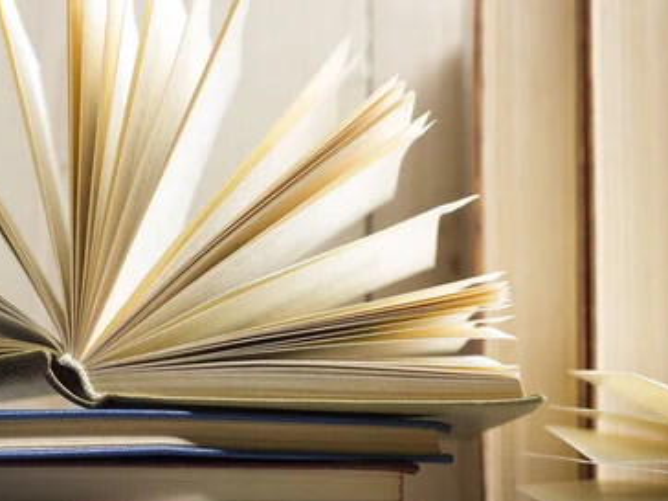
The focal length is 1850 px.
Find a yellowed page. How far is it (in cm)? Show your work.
Pixel: (314, 283)
Edge pixels: (134, 349), (468, 199)
Size in pixels = √((468 − 134)² + (349 − 199)²) = 366 px
True size ≈ 12.1 cm
Distance from the camera = focal length × true size / size in pixels = 1850 × 12.1 / 366 = 61.2 cm
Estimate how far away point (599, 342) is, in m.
0.699
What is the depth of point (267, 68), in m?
0.752
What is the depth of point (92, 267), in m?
0.576
